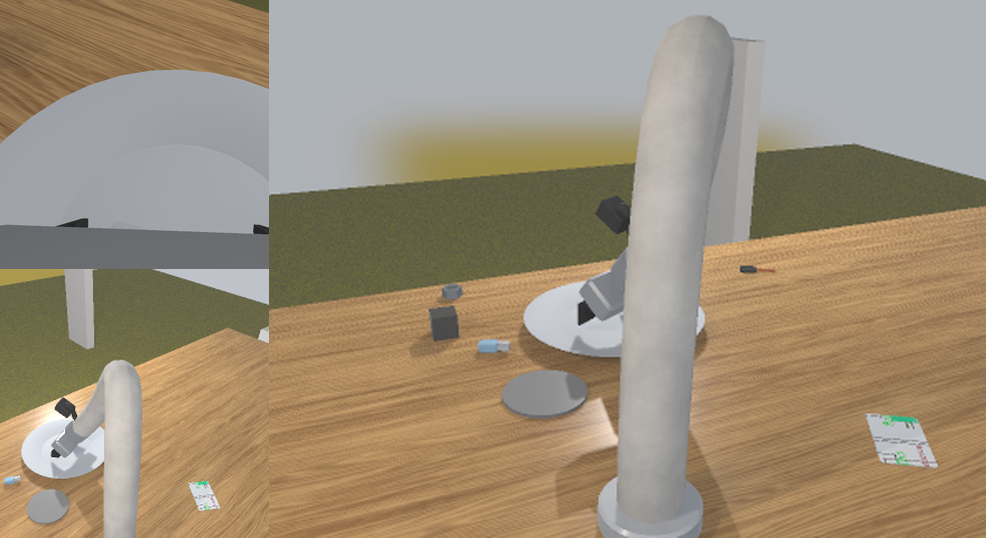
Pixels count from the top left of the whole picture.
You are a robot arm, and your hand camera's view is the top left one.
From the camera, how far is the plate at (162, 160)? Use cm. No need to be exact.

16 cm

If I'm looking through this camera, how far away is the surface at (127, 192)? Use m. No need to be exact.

0.15 m

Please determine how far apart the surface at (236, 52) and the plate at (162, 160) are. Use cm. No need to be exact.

12 cm

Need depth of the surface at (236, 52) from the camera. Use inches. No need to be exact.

8 in

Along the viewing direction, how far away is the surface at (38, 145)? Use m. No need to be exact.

0.16 m

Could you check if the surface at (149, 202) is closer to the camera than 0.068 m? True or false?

False

